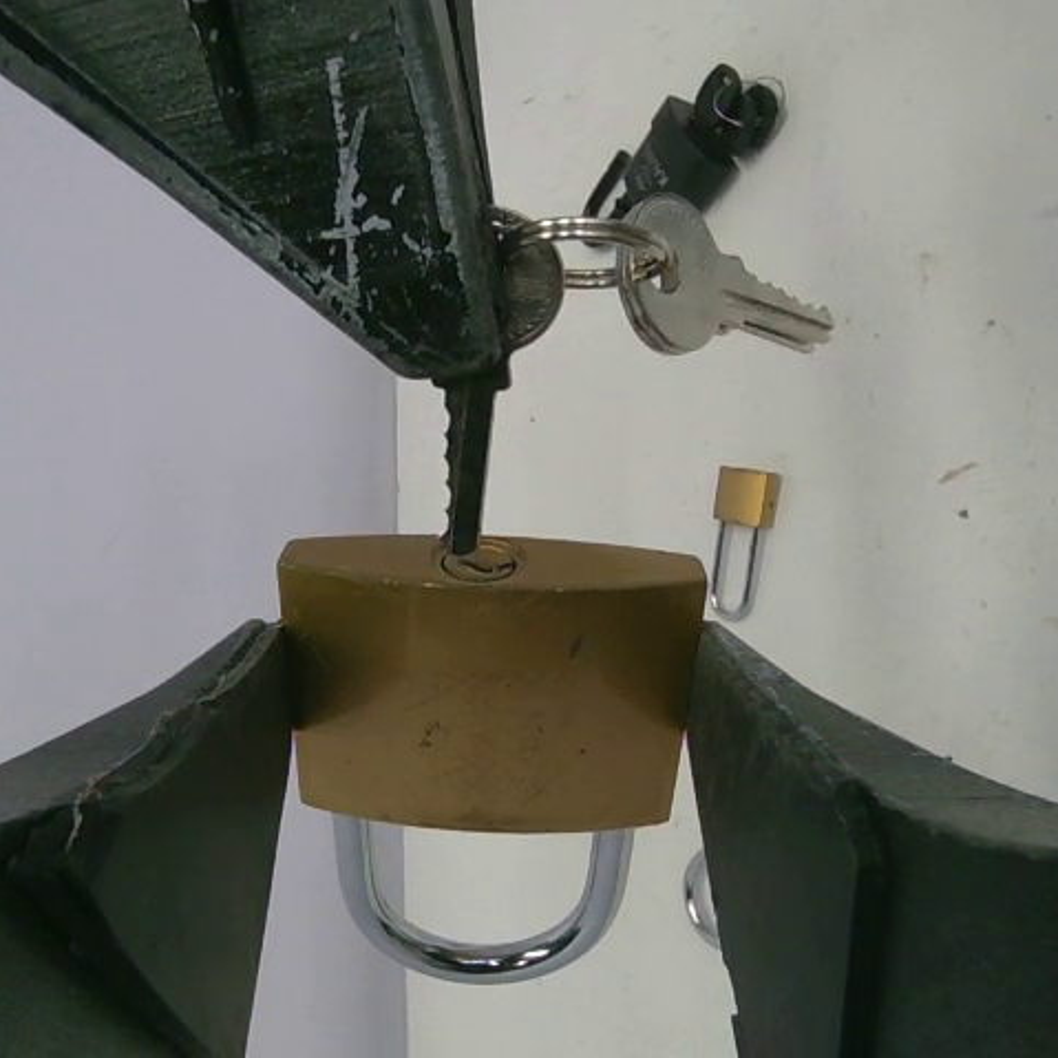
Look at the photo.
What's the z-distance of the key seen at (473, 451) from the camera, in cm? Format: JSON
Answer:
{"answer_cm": 11.1}
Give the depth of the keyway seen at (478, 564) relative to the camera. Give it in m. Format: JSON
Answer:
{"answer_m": 0.133}
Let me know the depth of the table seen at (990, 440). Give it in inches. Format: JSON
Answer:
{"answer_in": 12.7}
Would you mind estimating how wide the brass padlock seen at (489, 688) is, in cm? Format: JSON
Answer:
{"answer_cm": 6.2}
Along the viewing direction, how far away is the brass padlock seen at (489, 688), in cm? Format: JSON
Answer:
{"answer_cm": 13.2}
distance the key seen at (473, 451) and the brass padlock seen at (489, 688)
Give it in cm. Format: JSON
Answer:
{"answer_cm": 4.0}
